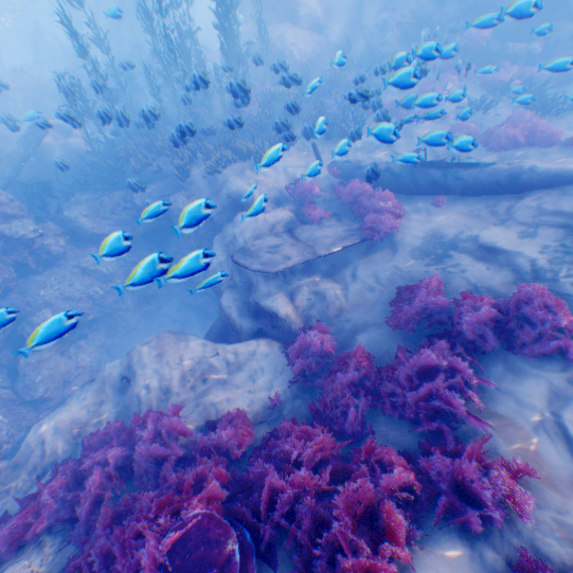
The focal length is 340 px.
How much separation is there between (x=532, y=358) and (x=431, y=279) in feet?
8.10

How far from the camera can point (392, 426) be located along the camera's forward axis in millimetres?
5638

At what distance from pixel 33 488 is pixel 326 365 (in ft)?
21.6

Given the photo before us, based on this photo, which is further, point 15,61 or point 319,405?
point 15,61

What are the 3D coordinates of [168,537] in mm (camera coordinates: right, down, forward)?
(-1345, 2863, 3929)

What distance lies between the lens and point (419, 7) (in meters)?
18.2

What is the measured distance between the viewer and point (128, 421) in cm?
791

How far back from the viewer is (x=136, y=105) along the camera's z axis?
23.1 m

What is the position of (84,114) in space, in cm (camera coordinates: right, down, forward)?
(-879, -747, 1452)

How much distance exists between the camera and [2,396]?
35.5 ft

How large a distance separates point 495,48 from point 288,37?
10.8m

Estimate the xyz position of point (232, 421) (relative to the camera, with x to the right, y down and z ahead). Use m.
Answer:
(-1.05, 2.60, 6.62)

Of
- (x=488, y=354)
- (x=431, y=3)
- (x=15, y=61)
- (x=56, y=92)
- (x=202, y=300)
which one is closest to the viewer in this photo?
(x=488, y=354)

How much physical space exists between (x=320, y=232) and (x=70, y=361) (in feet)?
34.2

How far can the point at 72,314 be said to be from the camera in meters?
4.31

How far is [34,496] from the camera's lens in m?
6.10

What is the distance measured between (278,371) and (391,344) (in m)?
2.57

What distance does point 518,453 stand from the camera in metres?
4.59

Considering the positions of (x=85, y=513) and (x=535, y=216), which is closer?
(x=85, y=513)

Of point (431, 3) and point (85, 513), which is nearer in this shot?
point (85, 513)

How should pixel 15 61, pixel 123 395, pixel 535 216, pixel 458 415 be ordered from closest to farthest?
1. pixel 458 415
2. pixel 535 216
3. pixel 123 395
4. pixel 15 61

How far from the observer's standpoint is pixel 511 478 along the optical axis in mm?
4341

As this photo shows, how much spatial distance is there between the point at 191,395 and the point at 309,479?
420 centimetres
